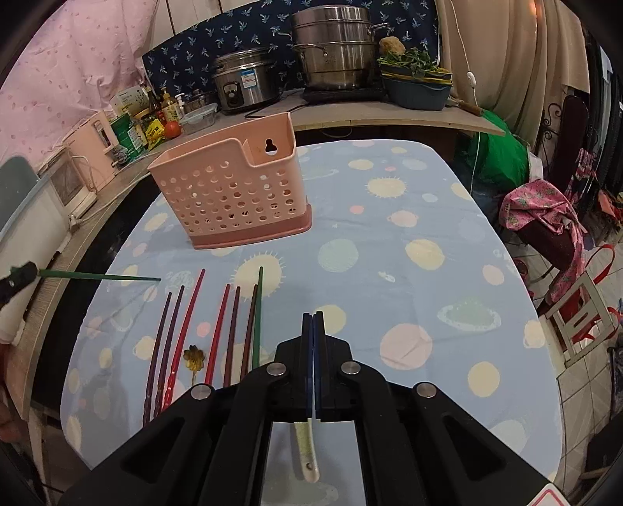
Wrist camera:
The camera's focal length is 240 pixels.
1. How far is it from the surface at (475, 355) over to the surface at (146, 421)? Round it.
34 centimetres
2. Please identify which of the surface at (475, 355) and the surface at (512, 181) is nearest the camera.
The surface at (475, 355)
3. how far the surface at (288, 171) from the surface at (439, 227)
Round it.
20 centimetres
